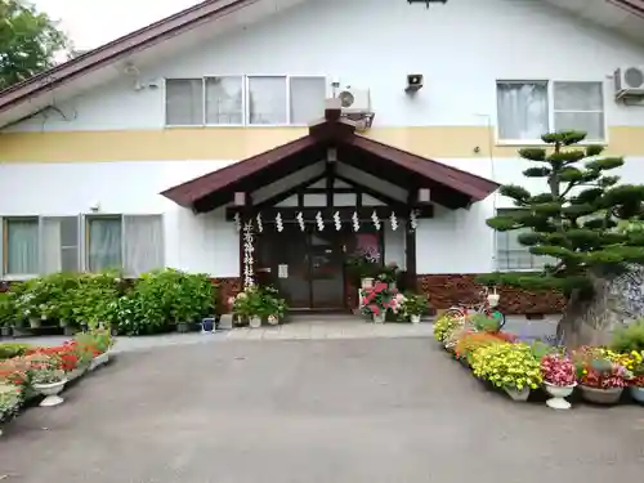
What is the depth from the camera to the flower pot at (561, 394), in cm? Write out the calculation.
Edges: (544, 385), (576, 385)
True size across the view ≈ 33.7 cm
Apparent size = 576 - 544 = 32 px
Focal length ≈ 490 px
Distance = focal length × true size / apparent size = 490 × 33.7 / 32 = 516.0 cm
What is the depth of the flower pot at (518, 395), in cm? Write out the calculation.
Edges: (503, 389), (530, 389)
True size across the view ≈ 29.4 cm
Apparent size = 530 - 503 = 27 px
Distance = focal length × true size / apparent size = 490 × 29.4 / 27 = 533.6 cm
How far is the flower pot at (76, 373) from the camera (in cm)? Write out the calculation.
Edges: (66, 378), (87, 367)
True size across the view ≈ 30.7 cm
Apparent size = √((87 - 66)² + (378 - 367)²) = 24 px
Distance = focal length × true size / apparent size = 490 × 30.7 / 24 = 626.8 cm
